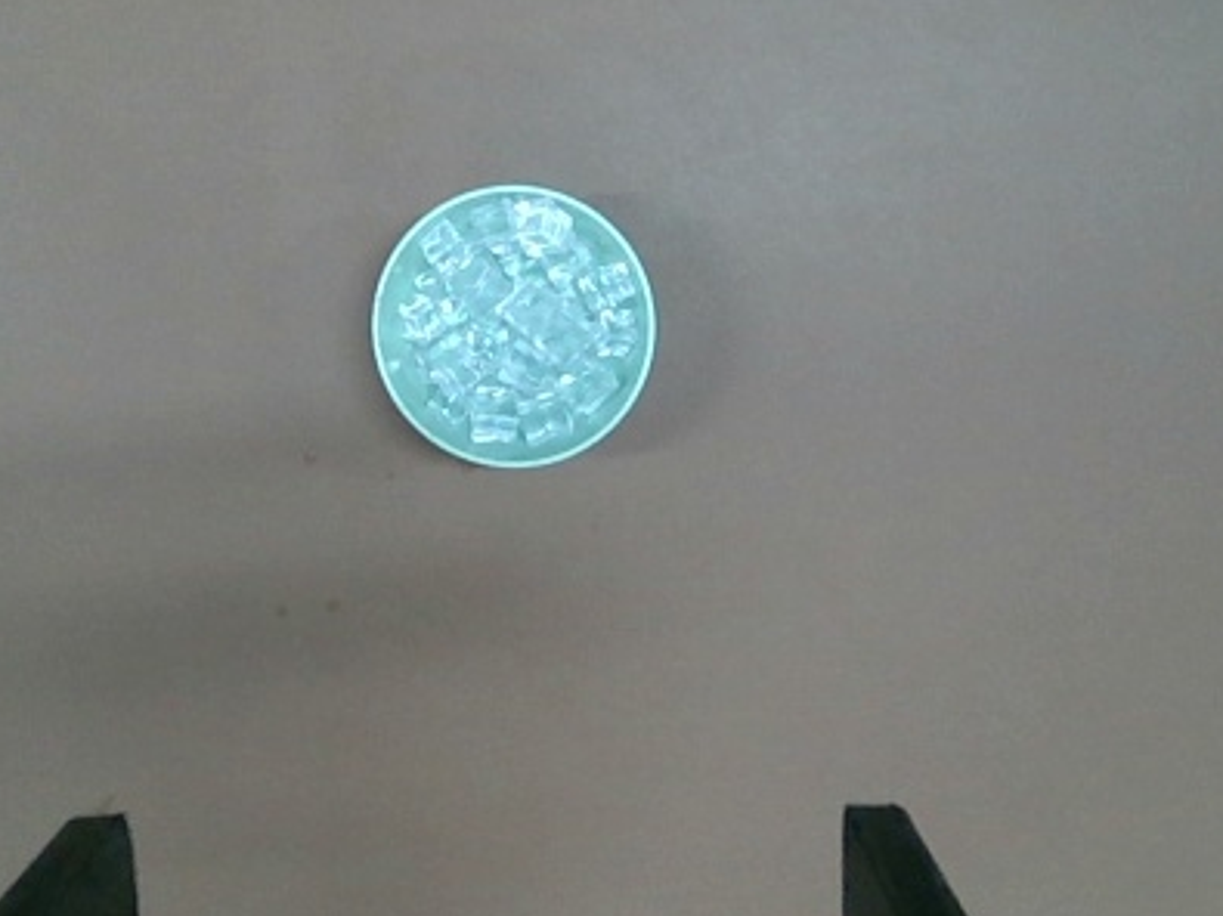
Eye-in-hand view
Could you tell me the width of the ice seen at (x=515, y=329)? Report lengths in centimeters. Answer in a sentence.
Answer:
To fit around the ice seen at (x=515, y=329), the fingers should spread 11.7 cm.
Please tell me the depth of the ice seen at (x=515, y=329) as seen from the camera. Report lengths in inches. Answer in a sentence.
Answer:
The camera is separated from the ice seen at (x=515, y=329) by 23.0 in.
